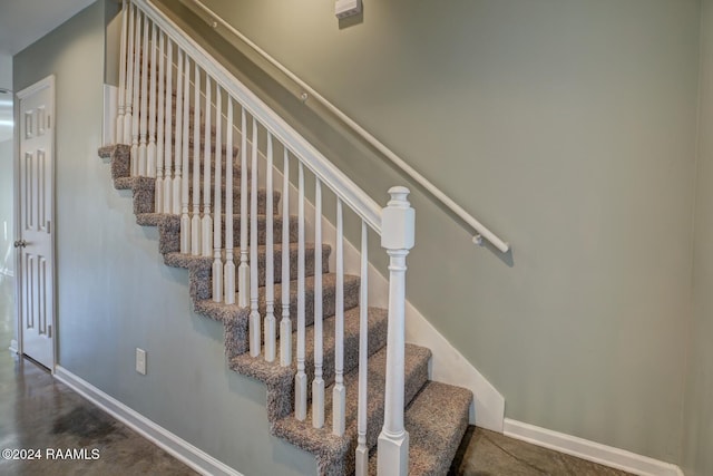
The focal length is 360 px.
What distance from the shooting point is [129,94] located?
2.05 metres

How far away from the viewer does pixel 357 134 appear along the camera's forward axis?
7.26ft

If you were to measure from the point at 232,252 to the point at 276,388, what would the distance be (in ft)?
1.98

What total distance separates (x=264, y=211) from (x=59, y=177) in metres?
1.51

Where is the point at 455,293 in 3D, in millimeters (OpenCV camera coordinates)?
(539, 305, 1949)

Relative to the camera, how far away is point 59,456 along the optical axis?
1751mm

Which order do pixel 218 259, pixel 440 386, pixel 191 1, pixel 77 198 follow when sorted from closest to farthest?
pixel 218 259, pixel 440 386, pixel 77 198, pixel 191 1

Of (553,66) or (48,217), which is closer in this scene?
(553,66)

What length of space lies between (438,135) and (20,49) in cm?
337

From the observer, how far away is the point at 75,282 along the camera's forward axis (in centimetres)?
241

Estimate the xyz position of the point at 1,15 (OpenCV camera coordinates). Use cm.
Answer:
(-229, -144, 230)

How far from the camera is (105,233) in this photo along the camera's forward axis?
7.09 ft

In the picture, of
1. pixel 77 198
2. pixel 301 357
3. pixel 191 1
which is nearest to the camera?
pixel 301 357

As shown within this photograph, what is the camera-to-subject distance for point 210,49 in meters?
2.87

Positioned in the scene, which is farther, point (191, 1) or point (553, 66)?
point (191, 1)

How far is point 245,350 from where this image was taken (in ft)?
5.02

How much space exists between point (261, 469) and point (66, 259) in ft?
6.82

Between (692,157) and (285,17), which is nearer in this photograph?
(692,157)

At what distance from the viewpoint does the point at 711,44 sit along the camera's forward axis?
52.3 inches

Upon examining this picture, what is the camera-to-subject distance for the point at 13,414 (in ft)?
6.87

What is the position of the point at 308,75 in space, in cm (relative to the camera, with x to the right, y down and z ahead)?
(-33, -109, 239)

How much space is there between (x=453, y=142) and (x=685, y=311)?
4.12ft

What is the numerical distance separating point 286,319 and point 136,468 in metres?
1.14
